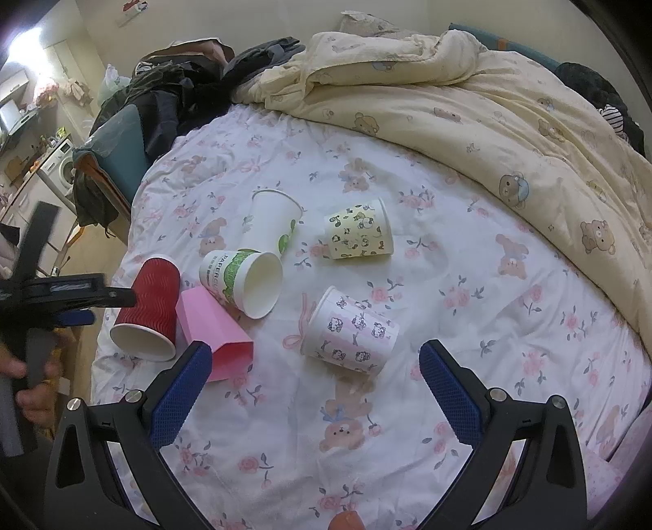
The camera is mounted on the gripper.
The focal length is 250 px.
The cream duvet at pixel (468,102) or the spot at (229,475): which one is farther away from the camera? The cream duvet at pixel (468,102)
Distance from camera to the spot at (425,426): does it exceed 0.09 metres? Reply YES or NO. YES
Determine whether the pink cup at pixel (214,332) is positioned at a distance of less than 0.46 metres from the camera. Reply YES or NO. YES
Point to a tall white cup, then give the depth in meters. (273,217), 0.289 metres
Where in the image can you see the kitty-print cup? (352,330)
